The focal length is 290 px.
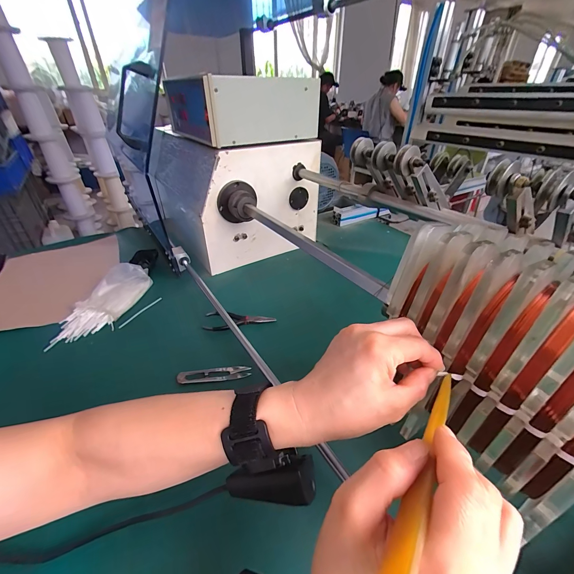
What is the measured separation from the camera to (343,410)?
198 millimetres

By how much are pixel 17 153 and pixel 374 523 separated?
2.707m

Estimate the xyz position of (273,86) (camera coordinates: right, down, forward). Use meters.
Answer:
(-0.026, -0.383, 0.546)

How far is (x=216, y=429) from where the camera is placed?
21.6cm

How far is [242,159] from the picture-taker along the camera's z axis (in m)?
0.576

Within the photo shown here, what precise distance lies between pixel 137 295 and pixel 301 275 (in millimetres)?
369

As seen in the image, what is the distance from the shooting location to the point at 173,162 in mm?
760

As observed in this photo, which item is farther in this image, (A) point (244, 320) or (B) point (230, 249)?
(B) point (230, 249)

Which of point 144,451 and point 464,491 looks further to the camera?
point 144,451

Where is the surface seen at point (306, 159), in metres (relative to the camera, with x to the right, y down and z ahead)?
(0.045, -0.292, 0.656)

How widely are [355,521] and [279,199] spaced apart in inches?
24.63

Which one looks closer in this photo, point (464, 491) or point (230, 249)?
point (464, 491)

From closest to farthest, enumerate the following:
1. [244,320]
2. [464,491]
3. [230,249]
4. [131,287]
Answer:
[464,491]
[244,320]
[131,287]
[230,249]

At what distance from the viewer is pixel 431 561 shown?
0.112 metres

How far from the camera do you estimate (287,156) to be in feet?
2.061

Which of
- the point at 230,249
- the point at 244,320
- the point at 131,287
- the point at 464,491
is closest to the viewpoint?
the point at 464,491

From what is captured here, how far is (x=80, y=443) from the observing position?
0.221 metres

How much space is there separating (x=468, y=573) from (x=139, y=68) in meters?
0.685

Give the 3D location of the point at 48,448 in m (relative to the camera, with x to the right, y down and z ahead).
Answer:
(-0.175, 0.119, 0.209)

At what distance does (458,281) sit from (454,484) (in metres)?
0.138

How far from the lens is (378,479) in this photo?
5.60 inches

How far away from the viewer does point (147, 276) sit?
24.03 inches

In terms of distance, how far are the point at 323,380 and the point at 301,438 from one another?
4.4 cm
